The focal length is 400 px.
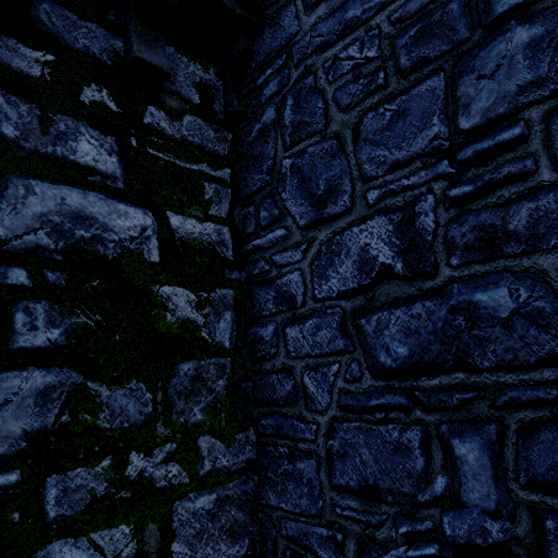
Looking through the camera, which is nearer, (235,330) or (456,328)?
(456,328)

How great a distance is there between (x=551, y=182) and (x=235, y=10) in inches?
134

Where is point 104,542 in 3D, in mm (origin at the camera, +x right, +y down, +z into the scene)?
(-1144, 1739, 2549)

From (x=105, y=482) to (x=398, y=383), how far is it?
6.84 ft

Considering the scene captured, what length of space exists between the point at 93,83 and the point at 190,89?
96 cm

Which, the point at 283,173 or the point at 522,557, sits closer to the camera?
the point at 522,557

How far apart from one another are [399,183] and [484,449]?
1.80 meters

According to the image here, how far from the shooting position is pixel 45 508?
239cm

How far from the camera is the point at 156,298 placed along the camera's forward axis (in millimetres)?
3225

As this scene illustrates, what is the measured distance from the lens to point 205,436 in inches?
127

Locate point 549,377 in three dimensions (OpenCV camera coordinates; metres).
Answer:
(1.42, 0.52, 1.94)

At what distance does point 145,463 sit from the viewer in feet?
9.34

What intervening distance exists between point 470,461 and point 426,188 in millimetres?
1728

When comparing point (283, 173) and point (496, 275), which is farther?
point (283, 173)

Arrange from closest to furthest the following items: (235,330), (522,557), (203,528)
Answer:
(522,557) → (203,528) → (235,330)

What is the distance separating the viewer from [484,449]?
2123 millimetres

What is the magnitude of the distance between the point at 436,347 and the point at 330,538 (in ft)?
5.54

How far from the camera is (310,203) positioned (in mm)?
3385

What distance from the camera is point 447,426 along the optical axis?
2295 millimetres

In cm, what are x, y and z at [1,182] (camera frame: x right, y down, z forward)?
(-176, -60, 271)

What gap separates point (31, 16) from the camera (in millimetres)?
3113

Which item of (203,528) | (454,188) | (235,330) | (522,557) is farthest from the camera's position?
(235,330)

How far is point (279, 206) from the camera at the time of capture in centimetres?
367
